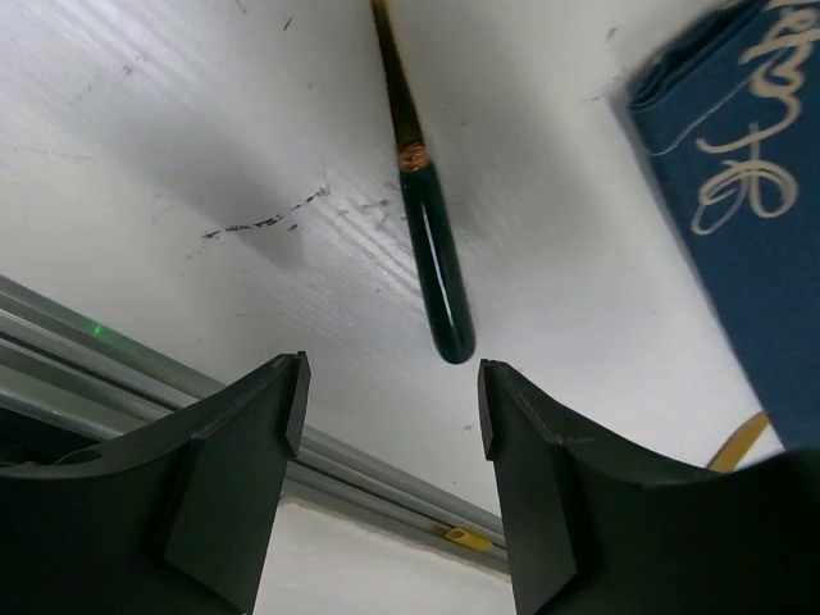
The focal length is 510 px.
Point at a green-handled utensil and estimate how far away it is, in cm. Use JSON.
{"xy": [436, 274], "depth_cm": 16.2}
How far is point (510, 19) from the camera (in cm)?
11.9
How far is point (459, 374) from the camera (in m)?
0.209
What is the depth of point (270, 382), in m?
0.122
